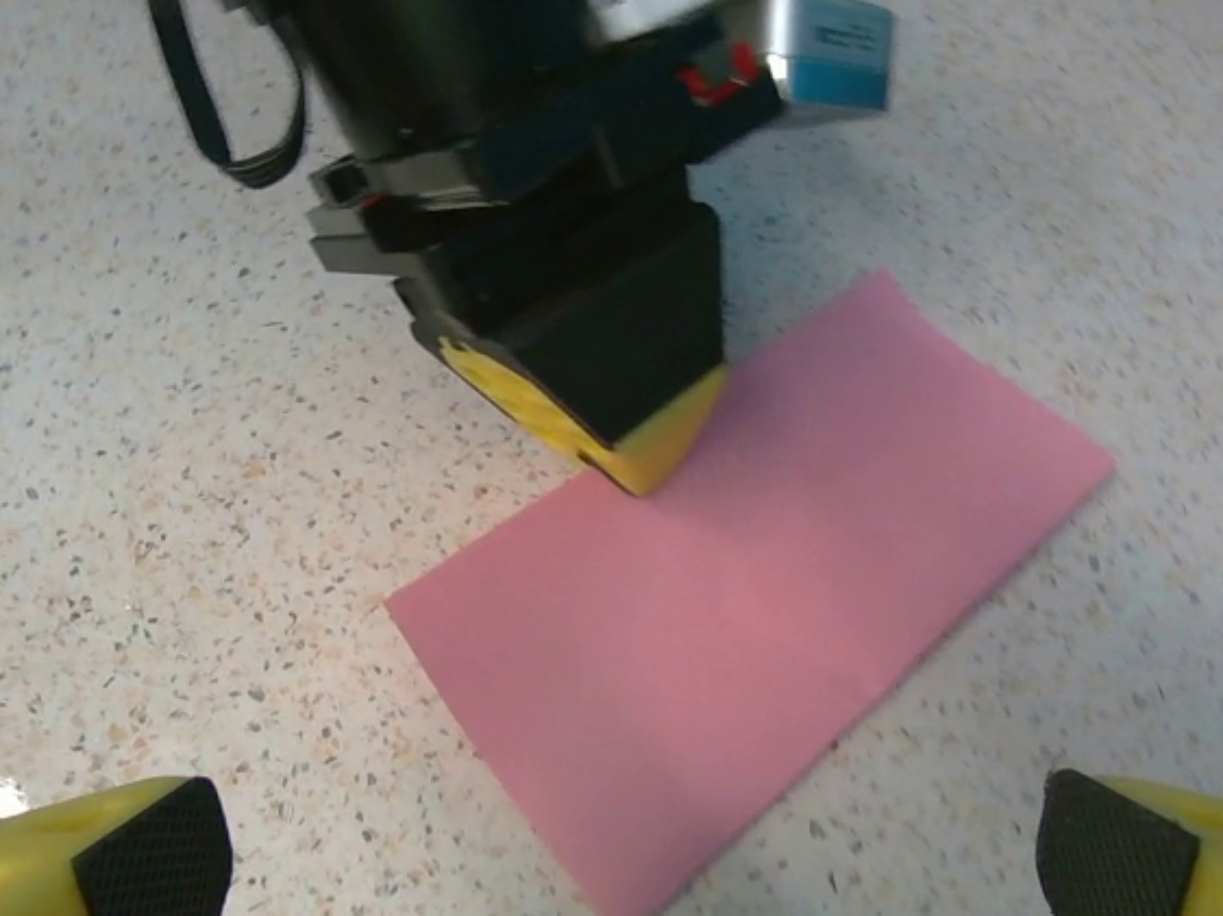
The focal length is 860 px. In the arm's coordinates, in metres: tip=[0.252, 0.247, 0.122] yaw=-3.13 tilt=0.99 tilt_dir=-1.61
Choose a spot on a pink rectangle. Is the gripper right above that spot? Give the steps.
Pink rectangle: pixel (760, 616)
Where the gripper would land: (596, 913)
Error right in the image ≈ 0.044 m
Error up in the image ≈ 0.071 m
Image right, in the arm's axes = (cos(yaw), sin(yaw)) = (cos(-3.13), sin(-3.13)) = (-1.000, -0.012)
Image up, in the arm's axes = (-sin(yaw), cos(yaw)) = (0.012, -1.000)
Move = error right × image right + error up × image up = 0.044 × (-1.000, -0.012) + 0.071 × (0.012, -1.000) = (-0.043, -0.072) m
Target = tip + move = (0.252, 0.247) + (-0.043, -0.072) = (0.209, 0.175) m
Length of the move = √((-0.043)² + (-0.072)²) = 0.084 m
Lined up (within 0.02 m)? 0.084 ≥ 0.02, so no
